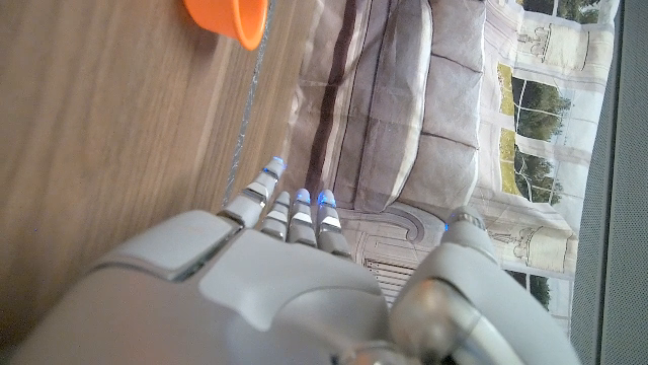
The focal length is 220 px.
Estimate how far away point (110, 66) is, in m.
0.107
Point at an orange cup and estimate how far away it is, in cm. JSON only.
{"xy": [233, 18], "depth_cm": 14.0}
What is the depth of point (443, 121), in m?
0.533
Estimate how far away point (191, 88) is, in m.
0.170
